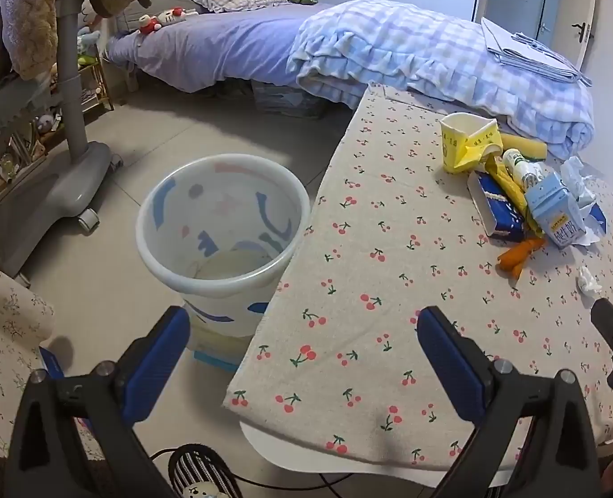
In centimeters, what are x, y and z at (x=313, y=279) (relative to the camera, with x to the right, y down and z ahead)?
(0.5, 2.4, 21.8)

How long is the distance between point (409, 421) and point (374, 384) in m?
0.038

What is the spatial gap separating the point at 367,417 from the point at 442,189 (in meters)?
0.261

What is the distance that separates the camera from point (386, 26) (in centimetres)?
41.4

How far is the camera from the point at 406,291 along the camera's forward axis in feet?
0.700

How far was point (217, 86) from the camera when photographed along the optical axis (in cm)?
107.5

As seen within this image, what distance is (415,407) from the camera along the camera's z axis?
0.512 ft

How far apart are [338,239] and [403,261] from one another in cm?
6.2

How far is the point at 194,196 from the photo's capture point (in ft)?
1.101

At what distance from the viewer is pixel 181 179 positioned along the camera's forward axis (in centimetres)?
30.4

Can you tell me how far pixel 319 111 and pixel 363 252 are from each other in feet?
2.951

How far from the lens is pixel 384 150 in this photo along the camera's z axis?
1.092 feet

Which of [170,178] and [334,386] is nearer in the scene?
[334,386]

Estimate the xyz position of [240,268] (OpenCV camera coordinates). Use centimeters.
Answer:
(-10.8, 3.2, 43.8)

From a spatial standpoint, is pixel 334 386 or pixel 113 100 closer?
pixel 334 386

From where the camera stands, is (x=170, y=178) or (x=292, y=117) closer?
(x=170, y=178)

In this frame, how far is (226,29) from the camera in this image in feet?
2.170
